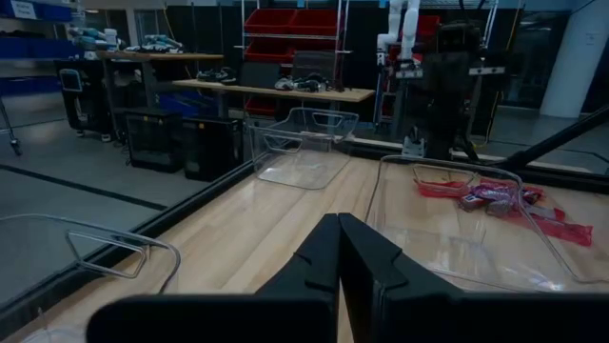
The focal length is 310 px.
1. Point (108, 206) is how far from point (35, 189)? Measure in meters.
0.707
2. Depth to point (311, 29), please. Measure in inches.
136.7
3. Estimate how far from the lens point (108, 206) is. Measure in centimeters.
212.7
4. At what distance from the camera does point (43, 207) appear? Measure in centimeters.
207.2
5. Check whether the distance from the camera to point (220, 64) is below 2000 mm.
No.
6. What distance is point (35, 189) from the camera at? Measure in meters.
2.313
